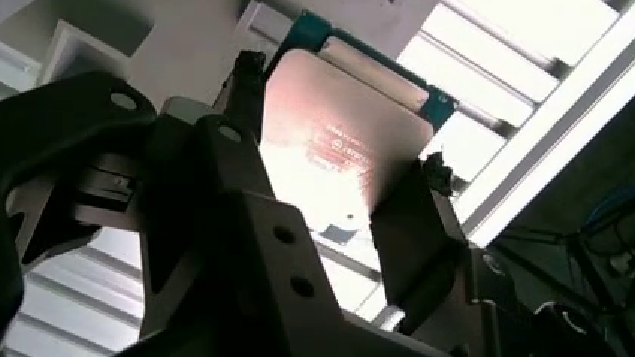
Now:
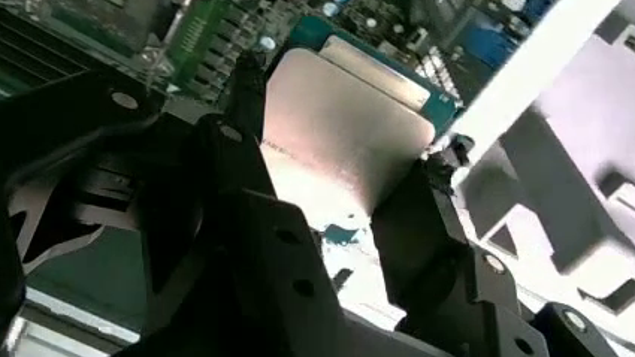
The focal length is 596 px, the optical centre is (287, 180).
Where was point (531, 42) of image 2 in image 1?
out of view
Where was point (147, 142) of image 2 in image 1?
on the gripper
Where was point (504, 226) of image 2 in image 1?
hidden
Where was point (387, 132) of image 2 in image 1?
moved
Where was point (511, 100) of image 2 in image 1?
out of view
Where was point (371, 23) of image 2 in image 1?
out of view
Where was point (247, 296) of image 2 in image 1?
on the gripper
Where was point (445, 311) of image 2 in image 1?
on the gripper
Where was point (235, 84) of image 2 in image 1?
on the gripper
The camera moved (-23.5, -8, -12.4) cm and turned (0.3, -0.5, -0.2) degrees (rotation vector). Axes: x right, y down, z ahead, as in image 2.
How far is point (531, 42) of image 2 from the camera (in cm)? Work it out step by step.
In image 1: out of view, so can't triangulate
Estimated depth ≈ 19.0 cm
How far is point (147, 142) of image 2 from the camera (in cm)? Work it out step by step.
In image 1: it moves with the camera, so can't triangulate
Estimated depth ≈ 10.9 cm
